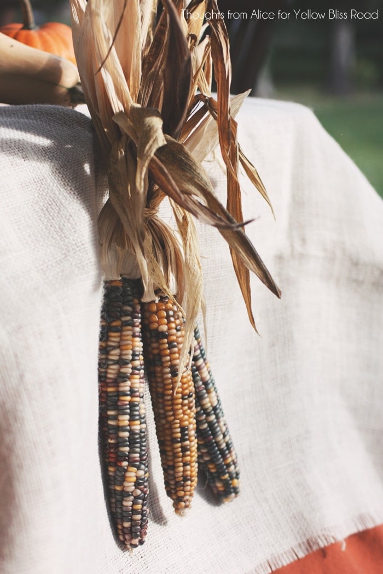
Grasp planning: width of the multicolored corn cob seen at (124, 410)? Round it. 3 cm
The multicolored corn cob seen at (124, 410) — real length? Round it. 19 cm
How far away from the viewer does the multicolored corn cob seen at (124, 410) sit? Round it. 64 cm
